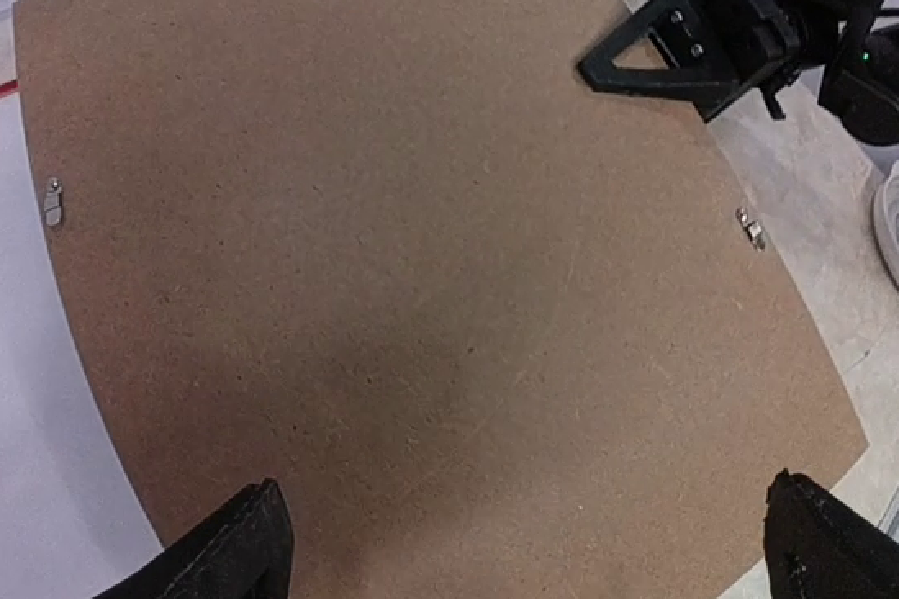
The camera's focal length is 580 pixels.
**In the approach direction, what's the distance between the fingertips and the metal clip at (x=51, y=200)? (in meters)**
0.102 meters

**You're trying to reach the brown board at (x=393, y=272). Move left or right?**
left

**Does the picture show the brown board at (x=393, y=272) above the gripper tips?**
yes

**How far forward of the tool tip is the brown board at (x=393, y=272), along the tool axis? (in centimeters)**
12.0 centimeters

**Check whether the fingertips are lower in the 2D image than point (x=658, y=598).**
no

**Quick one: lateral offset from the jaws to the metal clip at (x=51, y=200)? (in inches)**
left: 7.2 inches

